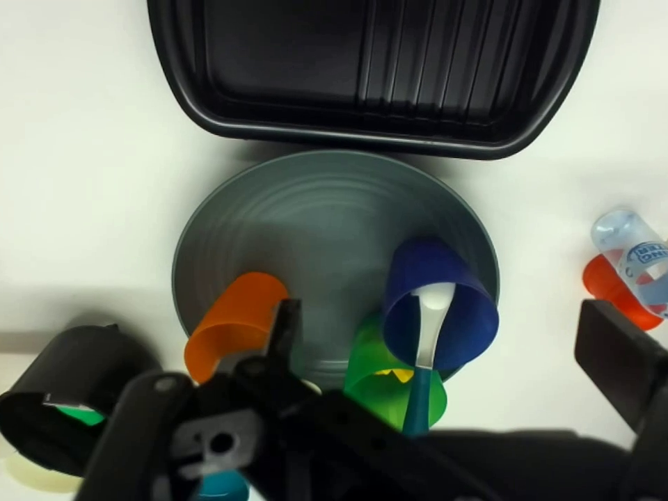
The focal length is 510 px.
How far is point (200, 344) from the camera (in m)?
0.35
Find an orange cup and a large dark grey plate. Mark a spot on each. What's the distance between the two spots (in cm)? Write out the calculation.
Orange cup: pixel (604, 284), depth ~ 38.2 cm
Large dark grey plate: pixel (307, 220), depth ~ 39.0 cm
Offset in the image plane ~ 22.8 cm
Depth offset = 39.0 - 38.2 = 0.8 cm
Straight-line distance = sqrt(offset in the image plane**2 + depth offset**2) = sqrt(22.8**2 + 0.8**2) = 22.8 cm
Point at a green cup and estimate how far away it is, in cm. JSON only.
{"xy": [372, 362], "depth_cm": 37.3}
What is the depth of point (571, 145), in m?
0.36
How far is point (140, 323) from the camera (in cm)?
45.5
